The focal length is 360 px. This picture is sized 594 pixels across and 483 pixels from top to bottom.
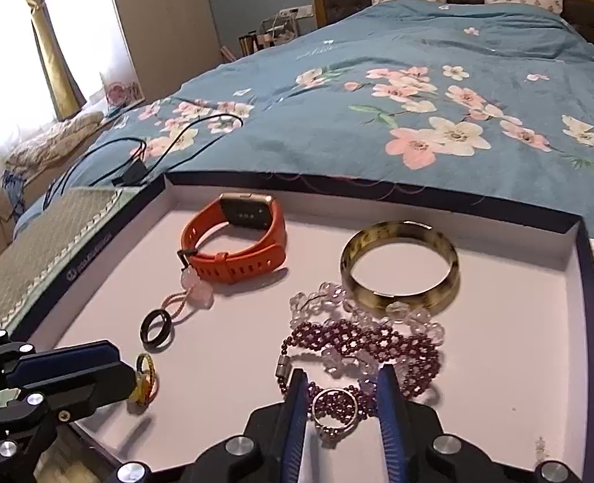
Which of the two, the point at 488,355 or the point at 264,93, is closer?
the point at 488,355

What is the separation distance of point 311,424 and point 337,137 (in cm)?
37.5

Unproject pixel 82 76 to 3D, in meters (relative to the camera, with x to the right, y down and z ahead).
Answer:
(-1.538, -1.209, 2.023)

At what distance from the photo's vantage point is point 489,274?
6.58 inches

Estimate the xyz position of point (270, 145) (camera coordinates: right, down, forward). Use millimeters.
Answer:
(-37, -129, 470)

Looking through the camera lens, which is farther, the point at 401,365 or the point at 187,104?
the point at 187,104

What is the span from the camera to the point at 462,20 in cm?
128.2

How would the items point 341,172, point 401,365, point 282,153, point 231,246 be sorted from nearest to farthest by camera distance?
point 401,365
point 231,246
point 341,172
point 282,153

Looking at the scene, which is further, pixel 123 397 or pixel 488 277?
pixel 488 277

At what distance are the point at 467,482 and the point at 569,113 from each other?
0.790 m

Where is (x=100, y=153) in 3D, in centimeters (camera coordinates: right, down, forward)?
(-49.3, -23.2, 78.6)

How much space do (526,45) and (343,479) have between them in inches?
60.37

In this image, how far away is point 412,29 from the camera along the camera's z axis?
1090 mm

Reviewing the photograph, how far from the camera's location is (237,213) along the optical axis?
9.17 inches

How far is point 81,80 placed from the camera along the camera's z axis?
203.1 cm

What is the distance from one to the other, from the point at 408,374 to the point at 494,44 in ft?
4.611

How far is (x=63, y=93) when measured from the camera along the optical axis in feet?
6.172

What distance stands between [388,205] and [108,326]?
186 mm

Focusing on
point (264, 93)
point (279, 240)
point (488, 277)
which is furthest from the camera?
point (264, 93)

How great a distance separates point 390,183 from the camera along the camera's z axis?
7.77 inches

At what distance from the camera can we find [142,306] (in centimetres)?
20.7

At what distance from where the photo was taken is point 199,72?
2.500 metres

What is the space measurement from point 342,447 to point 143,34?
2.635m
